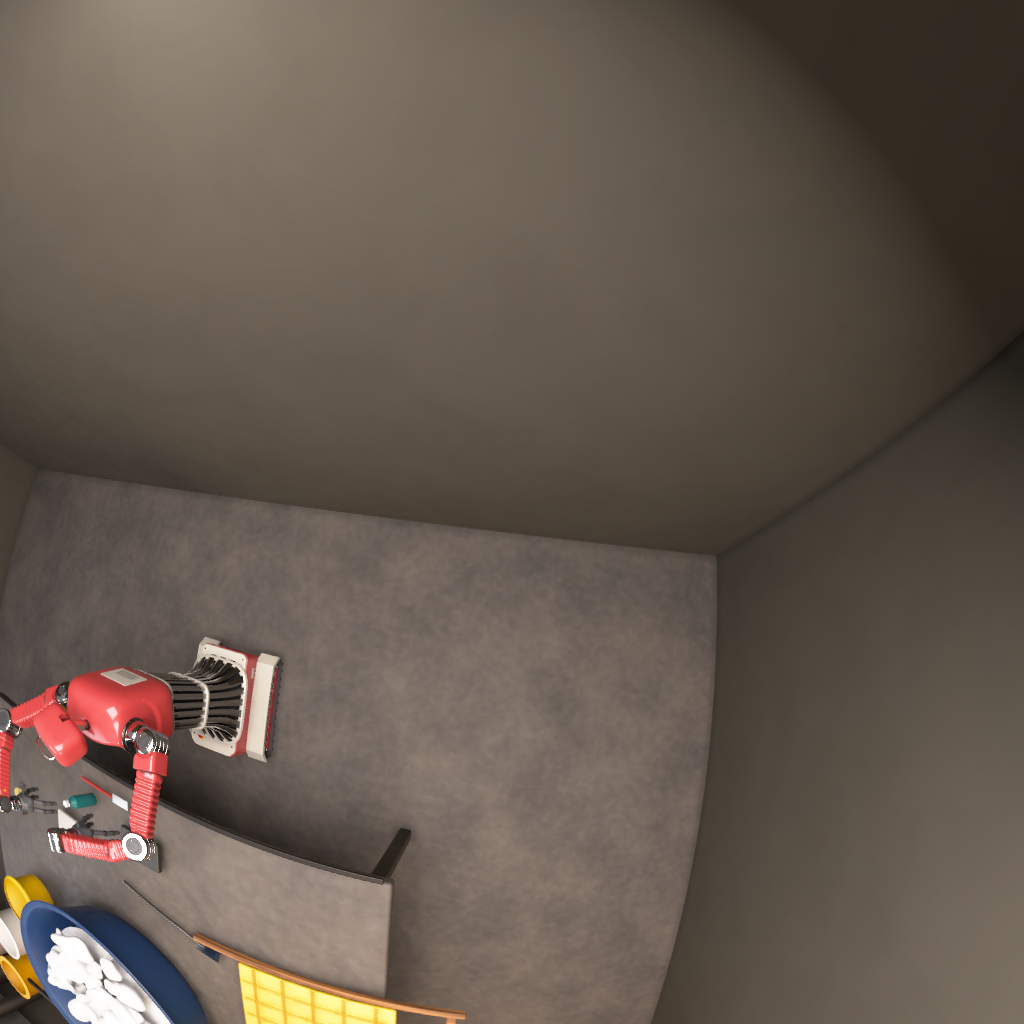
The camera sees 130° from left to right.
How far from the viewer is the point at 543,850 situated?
1768mm

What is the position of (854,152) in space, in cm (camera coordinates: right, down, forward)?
(52.4, -55.0, 39.0)

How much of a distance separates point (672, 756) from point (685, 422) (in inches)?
66.47

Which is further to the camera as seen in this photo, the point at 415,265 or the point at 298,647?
the point at 298,647

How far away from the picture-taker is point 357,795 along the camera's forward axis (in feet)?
5.99

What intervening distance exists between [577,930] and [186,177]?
10.218 feet

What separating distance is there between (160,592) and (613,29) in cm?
304.8

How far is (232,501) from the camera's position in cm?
232.0

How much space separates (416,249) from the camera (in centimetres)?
75.0

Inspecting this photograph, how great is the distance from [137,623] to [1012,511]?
377.4cm

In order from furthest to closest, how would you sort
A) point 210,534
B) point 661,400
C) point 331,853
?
point 210,534 > point 331,853 > point 661,400

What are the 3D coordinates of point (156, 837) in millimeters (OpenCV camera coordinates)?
(-1413, 1294, 1063)

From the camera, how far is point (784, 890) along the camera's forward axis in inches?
40.23

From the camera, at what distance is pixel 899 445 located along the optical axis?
101.5 centimetres

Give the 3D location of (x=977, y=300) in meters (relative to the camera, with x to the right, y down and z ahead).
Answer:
(0.987, -0.449, 0.513)

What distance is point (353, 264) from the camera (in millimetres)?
787

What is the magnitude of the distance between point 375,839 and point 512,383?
7.018ft

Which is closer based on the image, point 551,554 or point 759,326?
point 759,326

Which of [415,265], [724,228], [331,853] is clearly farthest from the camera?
[331,853]

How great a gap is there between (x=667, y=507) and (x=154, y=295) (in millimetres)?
1913

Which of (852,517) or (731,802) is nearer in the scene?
(852,517)

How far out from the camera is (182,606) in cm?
208.7

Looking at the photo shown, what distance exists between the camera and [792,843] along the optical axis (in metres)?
1.10
